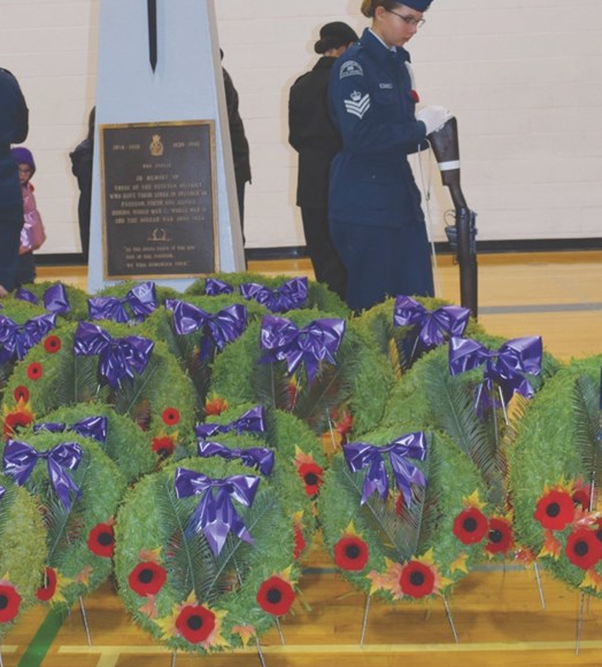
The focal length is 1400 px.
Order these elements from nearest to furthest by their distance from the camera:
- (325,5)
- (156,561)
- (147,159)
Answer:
1. (156,561)
2. (147,159)
3. (325,5)

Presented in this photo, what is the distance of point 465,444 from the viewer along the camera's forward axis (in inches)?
126

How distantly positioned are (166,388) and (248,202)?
6751 millimetres

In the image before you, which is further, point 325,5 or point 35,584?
point 325,5

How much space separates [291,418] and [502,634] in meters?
0.69

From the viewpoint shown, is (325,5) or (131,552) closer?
(131,552)

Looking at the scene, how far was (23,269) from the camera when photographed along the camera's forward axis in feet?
19.2

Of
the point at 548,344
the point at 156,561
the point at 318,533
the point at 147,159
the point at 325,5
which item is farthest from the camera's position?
the point at 325,5

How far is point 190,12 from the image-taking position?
5.06m

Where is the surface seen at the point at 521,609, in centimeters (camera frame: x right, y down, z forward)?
(46, 58, 301)

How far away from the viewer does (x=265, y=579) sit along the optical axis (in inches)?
102

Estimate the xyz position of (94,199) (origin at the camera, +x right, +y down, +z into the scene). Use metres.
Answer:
(-0.77, -0.50, 5.18)

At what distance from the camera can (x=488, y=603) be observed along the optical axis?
10.0 feet

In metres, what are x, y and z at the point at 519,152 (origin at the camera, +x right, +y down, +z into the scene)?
(1.56, -1.29, 10.05)

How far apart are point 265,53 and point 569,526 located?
766 cm

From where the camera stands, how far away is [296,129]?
20.4 ft

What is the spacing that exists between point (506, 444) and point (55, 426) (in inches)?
38.9

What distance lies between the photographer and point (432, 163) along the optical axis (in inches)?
348

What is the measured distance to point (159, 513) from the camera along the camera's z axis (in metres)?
2.59

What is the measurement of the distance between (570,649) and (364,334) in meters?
1.19

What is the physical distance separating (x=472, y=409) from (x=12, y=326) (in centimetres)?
139

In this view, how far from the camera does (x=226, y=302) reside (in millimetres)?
4082

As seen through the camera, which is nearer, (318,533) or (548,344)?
(318,533)
